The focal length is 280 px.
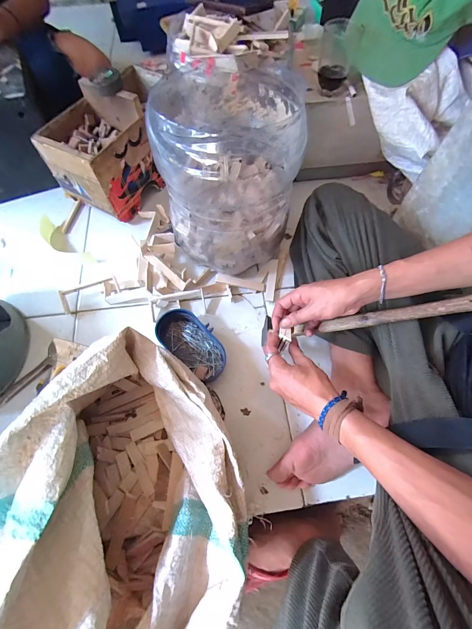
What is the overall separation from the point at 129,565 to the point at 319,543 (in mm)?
304

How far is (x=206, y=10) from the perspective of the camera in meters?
0.488

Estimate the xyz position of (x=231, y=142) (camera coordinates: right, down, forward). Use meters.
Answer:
(-0.008, -0.347, 0.556)

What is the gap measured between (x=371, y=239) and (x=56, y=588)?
63.7cm

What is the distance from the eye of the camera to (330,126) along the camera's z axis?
612mm

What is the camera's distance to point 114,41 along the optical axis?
101.2 cm

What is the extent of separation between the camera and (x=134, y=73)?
26.13 inches

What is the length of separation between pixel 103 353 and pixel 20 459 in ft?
0.501

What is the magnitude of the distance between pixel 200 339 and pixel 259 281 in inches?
7.26

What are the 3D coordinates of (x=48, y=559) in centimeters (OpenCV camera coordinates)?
(-20.4, 26.6, 30.0)

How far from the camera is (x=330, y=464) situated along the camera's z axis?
0.430 meters

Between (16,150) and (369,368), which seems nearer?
(369,368)

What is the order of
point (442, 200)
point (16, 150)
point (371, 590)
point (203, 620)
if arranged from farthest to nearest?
point (16, 150), point (442, 200), point (203, 620), point (371, 590)

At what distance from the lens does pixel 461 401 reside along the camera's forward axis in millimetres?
328

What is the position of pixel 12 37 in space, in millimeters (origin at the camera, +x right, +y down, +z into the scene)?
(-523, -647, 645)

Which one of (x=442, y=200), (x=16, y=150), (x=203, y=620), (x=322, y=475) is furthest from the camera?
(x=16, y=150)

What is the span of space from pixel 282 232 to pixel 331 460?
0.413 metres

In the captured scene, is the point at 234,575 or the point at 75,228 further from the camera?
the point at 75,228

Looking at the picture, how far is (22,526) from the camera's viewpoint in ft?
0.911

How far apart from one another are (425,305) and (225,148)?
1.555 ft

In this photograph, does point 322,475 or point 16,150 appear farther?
point 16,150

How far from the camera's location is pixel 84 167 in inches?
21.20

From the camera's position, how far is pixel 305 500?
0.447 metres
